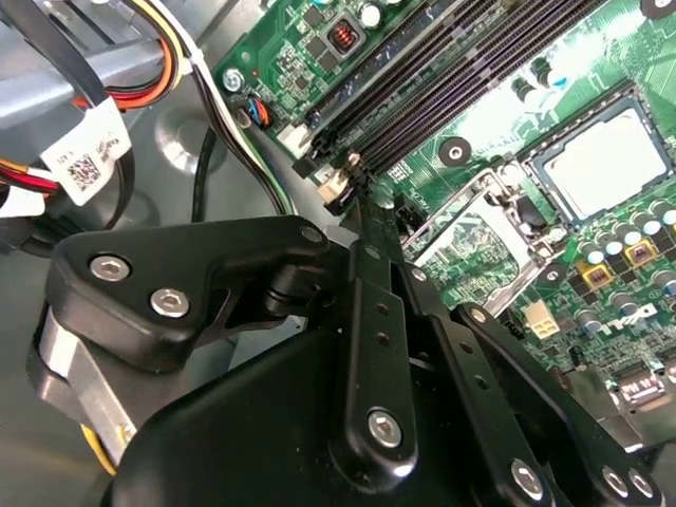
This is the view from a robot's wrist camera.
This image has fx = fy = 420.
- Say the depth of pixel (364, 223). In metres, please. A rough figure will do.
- I'd estimate 0.14 metres.
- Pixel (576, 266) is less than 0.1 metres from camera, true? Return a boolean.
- False
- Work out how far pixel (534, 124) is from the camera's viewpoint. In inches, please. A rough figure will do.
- Around 6 inches.
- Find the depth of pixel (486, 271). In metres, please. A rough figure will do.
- About 0.19 metres.
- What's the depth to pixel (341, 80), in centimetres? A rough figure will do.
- Looks like 14 centimetres.
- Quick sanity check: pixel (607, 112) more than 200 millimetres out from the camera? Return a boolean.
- False
